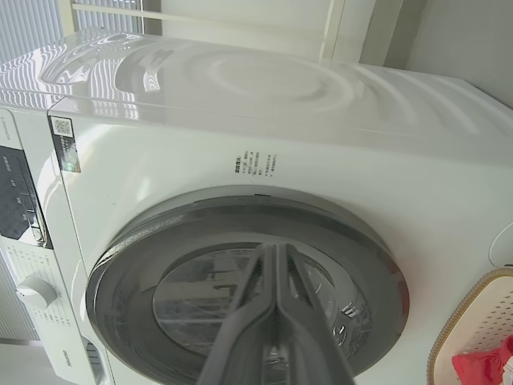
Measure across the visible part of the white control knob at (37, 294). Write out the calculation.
True size: about 5.2 cm
Edges: (23, 280), (48, 305)
Size in pixels = sqrt((48 - 23)^2 + (305 - 280)^2) = 35 px
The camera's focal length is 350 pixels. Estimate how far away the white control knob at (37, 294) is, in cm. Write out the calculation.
Distance from the camera = focal length * true size / size in pixels = 350 * 5.2 / 35 = 52.0 cm
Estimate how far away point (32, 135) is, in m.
0.38
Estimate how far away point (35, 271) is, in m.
0.51
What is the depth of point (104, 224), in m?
0.44
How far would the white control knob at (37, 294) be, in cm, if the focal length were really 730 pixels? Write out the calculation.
Distance from the camera = focal length * true size / size in pixels = 730 * 5.2 / 35 = 108.5 cm
